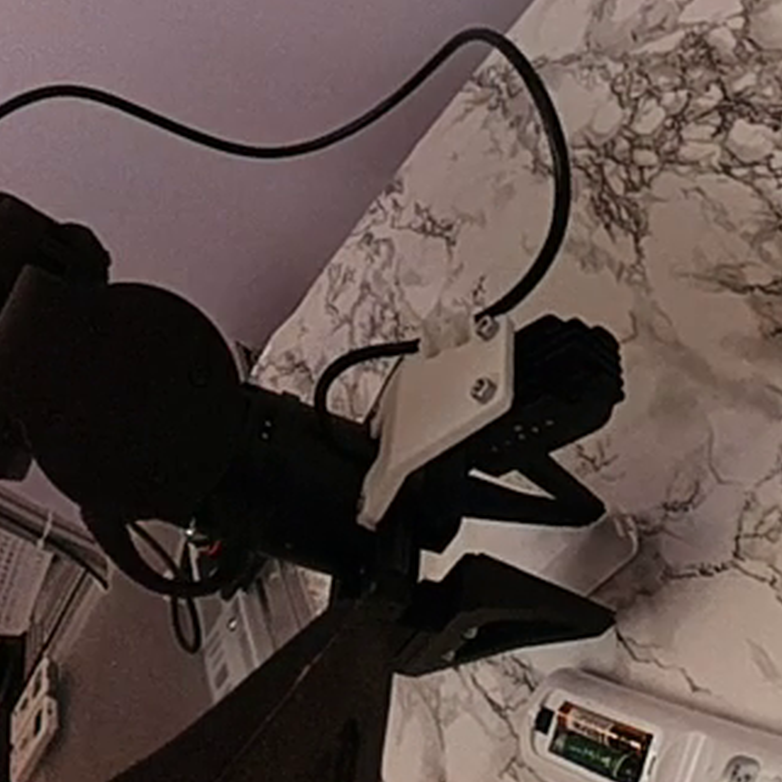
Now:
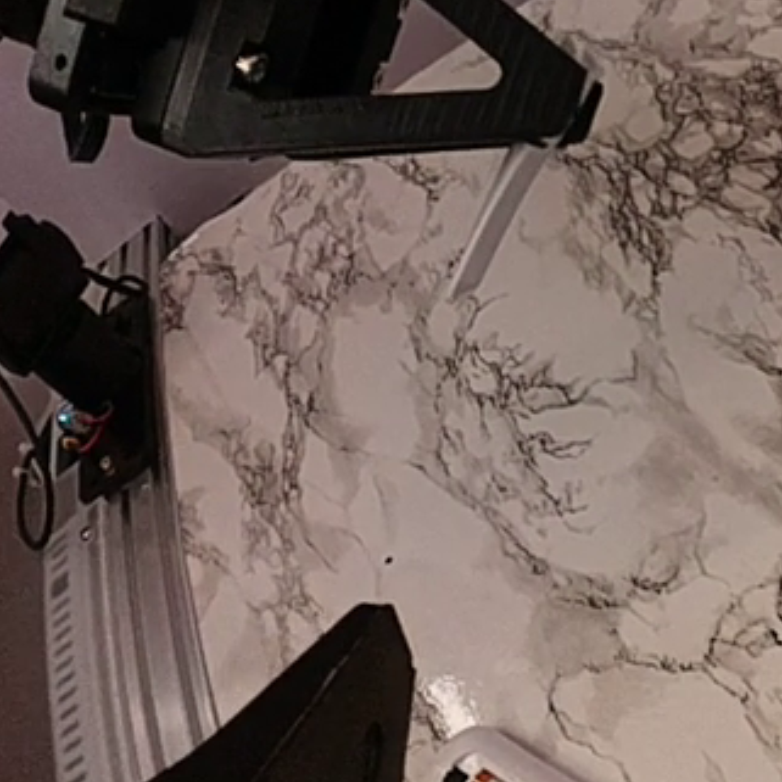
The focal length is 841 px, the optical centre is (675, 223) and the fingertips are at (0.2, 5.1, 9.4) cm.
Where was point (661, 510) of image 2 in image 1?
[676, 439]
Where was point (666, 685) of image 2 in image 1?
[707, 589]
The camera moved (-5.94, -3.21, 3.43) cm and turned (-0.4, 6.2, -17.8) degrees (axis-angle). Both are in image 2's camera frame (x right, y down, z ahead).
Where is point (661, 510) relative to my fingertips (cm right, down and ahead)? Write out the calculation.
In image 1: (676, 439)
Lens distortion: small
Corrected for the turn = (676, 439) rotated by (0.4, -6.2, 17.8) degrees = (520, 411)
Disparity in x = 520 - 661 = -141 px
Pixels from centre = 520 - 675 = -155 px
Depth = (focal length · move right - pixels from centre · move ahead) / disparity = (841 · (-5.94) - (-155) · 3.43) / (-141) = (-4995.54 - (-531.65)) / (-141) = -4463.89 / (-141) = 31.7 cm
Right of the camera ≈ -0.5 cm
Down from the camera ≈ 11.2 cm
Offset = (right, down, depth) - fingertips = (-0.5, 11.2, 31.7) - (0.2, 5.1, 9.4) = (-0.7, 6.1, 22.3) cm
Between the fingers? no
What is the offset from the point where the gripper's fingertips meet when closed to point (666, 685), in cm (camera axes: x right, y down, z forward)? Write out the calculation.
In image 1: (707, 589)
Lens distortion: noticeable, but triangulation still works here
Corrected for the turn = (707, 589) rotated by (0.4, -6.2, 17.8) degrees = (504, 564)
Disparity in x = 504 - 666 = -162 px
Pixels from centre = 504 - 675 = -171 px
Depth = (focal length · move right - pixels from centre · move ahead) / disparity = (841 · (-5.94) - (-171) · 3.43) / (-162) = (-4995.54 - (-586.53)) / (-162) = -4409.01 / (-162) = 27.2 cm
Right of the camera ≈ -0.3 cm
Down from the camera ≈ 16.6 cm
Offset = (right, down, depth) - fingertips = (-0.3, 16.6, 27.2) - (0.2, 5.1, 9.4) = (-0.5, 11.5, 17.8) cm
Between the fingers? no
